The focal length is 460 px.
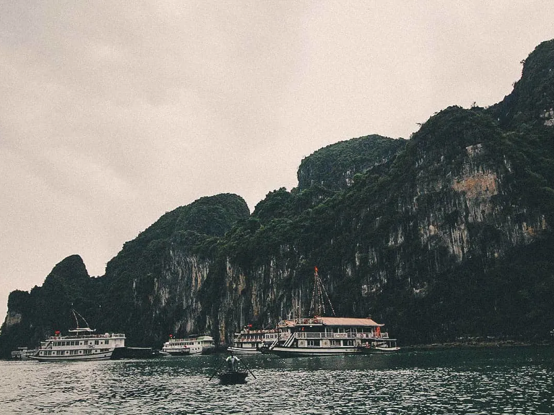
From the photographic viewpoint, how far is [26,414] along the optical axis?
32.7m

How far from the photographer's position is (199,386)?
44348mm

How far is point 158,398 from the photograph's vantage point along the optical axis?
1482 inches

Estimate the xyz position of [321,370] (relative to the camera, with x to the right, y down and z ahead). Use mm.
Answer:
(5455, 19874, 56176)

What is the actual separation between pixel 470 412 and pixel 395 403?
522cm

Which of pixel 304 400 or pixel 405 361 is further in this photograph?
pixel 405 361

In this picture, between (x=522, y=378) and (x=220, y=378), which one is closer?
(x=522, y=378)

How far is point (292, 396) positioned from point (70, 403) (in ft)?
58.9

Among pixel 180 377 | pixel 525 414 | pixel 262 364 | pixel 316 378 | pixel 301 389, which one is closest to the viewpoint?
pixel 525 414

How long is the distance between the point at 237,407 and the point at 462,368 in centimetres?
2837

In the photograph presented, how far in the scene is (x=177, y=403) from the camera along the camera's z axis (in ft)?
112

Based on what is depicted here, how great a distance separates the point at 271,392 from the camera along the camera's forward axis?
37756 millimetres

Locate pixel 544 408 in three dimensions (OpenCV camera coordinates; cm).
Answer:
(1500, 1126, 2564)

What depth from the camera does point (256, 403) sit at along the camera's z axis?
3258 cm

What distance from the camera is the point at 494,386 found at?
3430 cm

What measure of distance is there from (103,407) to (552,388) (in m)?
31.9

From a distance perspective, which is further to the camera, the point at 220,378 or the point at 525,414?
the point at 220,378

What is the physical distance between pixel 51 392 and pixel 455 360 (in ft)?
157

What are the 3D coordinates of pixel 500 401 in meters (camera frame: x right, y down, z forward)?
(13.95, 12.08, 28.57)

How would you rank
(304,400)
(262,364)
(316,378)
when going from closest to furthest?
(304,400), (316,378), (262,364)

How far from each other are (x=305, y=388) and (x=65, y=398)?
21.0 metres

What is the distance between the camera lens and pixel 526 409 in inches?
1020

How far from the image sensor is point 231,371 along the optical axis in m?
46.1
